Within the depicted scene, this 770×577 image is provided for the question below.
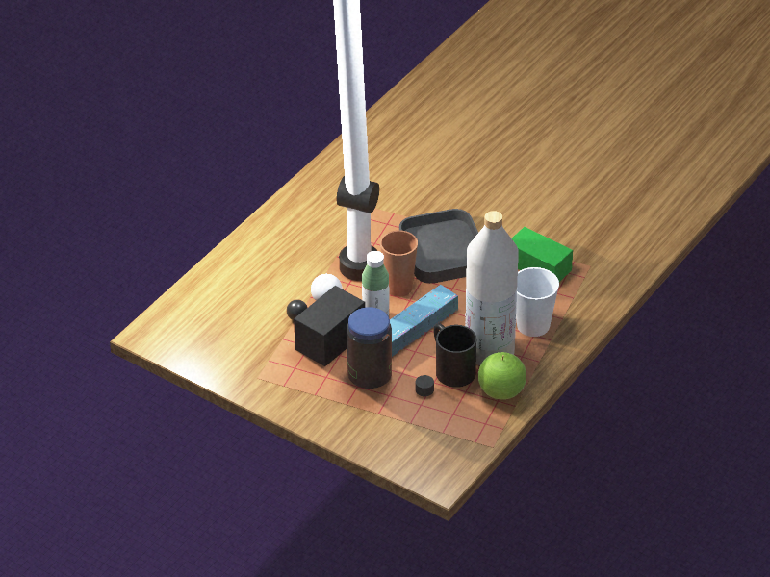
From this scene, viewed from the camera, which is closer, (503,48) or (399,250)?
(399,250)

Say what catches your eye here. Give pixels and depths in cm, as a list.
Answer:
- bottle [375, 282]: 437.6 cm
- block [542, 253]: 451.5 cm

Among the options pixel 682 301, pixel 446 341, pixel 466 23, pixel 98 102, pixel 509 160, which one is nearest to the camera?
pixel 446 341

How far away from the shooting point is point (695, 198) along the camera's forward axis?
4706 mm

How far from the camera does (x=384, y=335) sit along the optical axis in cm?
426.0

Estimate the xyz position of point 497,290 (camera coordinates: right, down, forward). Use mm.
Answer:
(191, 4, 4250)

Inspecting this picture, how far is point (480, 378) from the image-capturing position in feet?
14.05

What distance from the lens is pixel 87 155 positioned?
613.1cm

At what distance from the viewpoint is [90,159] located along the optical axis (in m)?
6.12

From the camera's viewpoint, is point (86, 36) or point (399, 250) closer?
point (399, 250)

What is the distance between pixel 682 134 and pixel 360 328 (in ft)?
3.07

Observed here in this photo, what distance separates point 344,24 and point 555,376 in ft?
2.40

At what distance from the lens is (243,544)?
518.3 cm

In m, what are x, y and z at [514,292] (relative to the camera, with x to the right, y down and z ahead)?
(0.223, 0.007, 4.283)

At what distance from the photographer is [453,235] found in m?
4.63

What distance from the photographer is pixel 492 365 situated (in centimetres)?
427.0

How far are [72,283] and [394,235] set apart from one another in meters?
1.50

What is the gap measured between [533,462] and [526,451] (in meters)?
0.03
